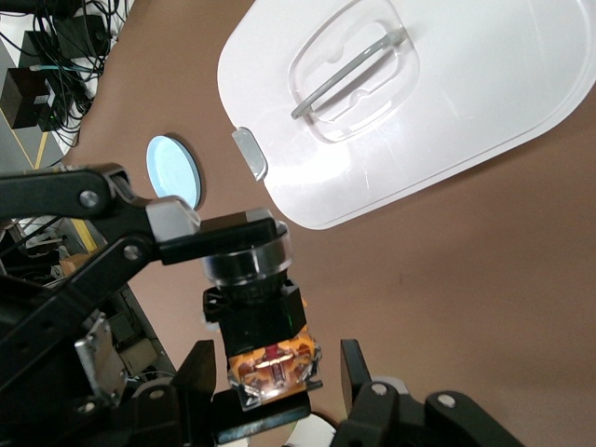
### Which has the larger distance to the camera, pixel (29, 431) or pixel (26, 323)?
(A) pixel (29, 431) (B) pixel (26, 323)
B

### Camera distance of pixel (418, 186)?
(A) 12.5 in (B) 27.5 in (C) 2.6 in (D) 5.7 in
A

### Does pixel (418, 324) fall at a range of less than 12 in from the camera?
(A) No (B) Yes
A

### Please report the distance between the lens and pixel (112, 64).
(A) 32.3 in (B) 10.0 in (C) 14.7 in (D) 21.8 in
A

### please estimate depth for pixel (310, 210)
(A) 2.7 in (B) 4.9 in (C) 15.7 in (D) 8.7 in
C

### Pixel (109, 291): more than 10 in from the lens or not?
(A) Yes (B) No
B

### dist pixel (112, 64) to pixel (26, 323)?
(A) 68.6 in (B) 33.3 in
B

